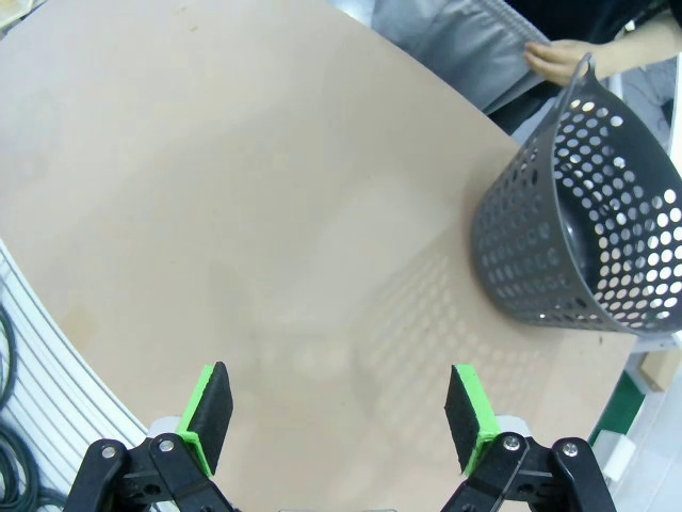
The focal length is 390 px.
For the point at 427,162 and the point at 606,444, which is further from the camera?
the point at 606,444

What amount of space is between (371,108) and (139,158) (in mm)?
296

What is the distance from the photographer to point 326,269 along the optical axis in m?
0.413

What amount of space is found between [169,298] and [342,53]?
1.279ft

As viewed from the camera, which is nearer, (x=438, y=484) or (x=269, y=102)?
(x=438, y=484)

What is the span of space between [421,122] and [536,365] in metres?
0.345

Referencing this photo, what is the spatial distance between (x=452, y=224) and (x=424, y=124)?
0.140 metres

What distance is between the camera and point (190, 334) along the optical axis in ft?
1.234

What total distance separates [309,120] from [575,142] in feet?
1.069

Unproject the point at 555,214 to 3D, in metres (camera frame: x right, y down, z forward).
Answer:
(0.162, -0.037, 0.258)

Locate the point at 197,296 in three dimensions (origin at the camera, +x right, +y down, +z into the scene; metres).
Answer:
(-0.150, 0.033, 0.386)

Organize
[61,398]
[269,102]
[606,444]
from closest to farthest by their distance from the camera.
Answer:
1. [61,398]
2. [269,102]
3. [606,444]

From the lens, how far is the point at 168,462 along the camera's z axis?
0.260ft

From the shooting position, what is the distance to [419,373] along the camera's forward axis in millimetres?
405

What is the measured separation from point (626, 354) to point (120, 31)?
0.912m

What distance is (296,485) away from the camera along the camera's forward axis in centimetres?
36.0

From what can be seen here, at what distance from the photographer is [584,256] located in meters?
0.457

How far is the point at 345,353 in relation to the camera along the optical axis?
0.397m

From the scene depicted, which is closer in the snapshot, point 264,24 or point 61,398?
point 61,398

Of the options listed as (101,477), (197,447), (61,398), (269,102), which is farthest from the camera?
(269,102)

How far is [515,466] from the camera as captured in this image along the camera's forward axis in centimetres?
7.7

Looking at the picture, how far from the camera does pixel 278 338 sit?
1.279 ft

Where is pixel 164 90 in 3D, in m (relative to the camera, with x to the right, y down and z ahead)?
(-0.231, -0.228, 0.433)
